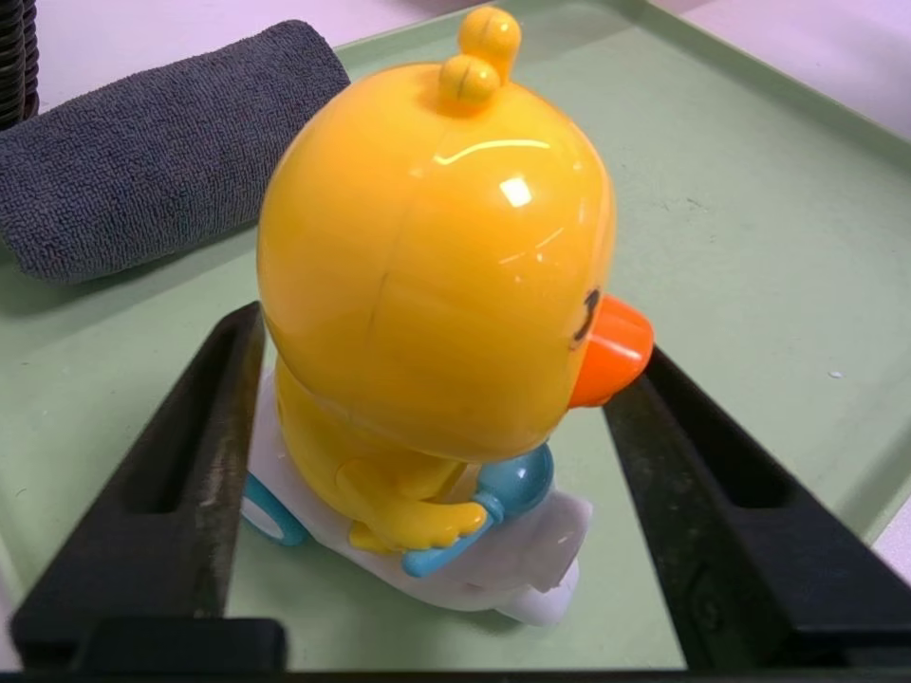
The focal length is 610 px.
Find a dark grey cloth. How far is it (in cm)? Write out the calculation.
Location: (116, 181)
Edges: (136, 73), (205, 241)
Size in pixels = sqrt((205 - 136)^2 + (241 - 73)^2) = 182 px
Physical size ≈ 5.4 cm
Distance from the camera = focal length * physical size / size in pixels = 610 * 5.4 / 182 = 18.1 cm
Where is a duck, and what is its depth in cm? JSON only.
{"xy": [454, 333], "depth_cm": 7.8}
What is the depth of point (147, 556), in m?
0.075
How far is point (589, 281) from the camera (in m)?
0.082
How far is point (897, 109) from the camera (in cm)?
31.6
